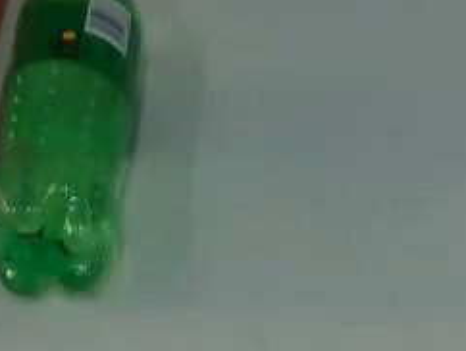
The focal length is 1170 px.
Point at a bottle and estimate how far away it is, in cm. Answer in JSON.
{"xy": [45, 215], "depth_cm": 48.7}
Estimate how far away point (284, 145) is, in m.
0.57
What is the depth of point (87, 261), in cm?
50.0
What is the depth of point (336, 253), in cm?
52.5
